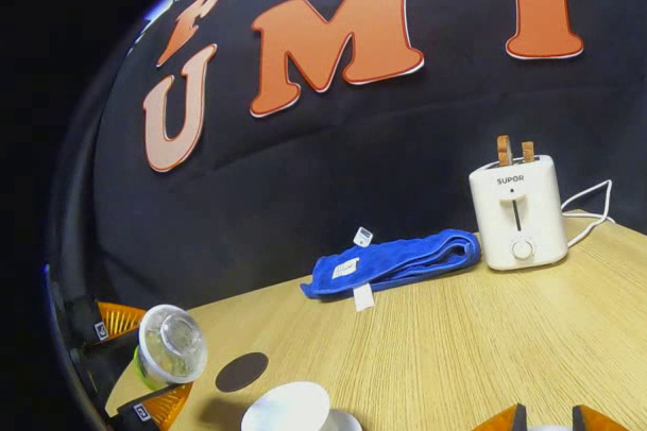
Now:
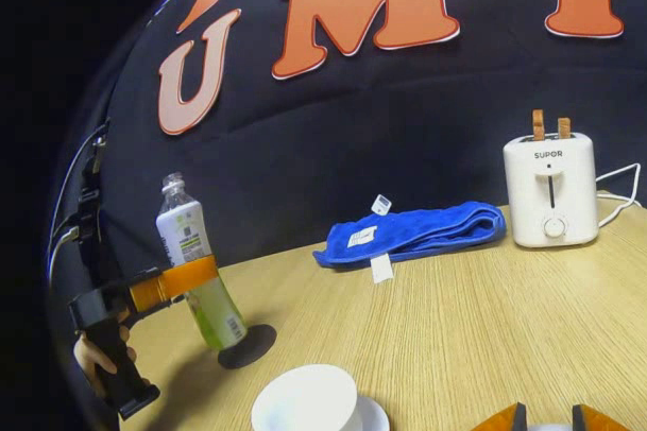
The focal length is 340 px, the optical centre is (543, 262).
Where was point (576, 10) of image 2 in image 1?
[535, 31]
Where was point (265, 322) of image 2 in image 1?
[257, 350]
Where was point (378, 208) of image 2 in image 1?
[360, 240]
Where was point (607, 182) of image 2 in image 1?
[581, 200]
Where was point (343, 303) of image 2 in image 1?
[328, 330]
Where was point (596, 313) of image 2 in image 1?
[559, 329]
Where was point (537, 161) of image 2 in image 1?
[500, 187]
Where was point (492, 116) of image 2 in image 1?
[462, 144]
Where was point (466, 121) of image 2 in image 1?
[438, 150]
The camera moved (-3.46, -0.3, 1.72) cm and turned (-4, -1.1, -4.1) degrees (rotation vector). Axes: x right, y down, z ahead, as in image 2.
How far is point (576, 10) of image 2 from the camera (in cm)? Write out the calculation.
Match in image 1: (535, 31)
Lens distortion: too large to triangulate
Depth by eye ≈ 53.5 cm
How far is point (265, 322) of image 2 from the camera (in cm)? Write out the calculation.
Match in image 1: (257, 350)
Lens distortion: too large to triangulate
Depth by eye ≈ 34.6 cm
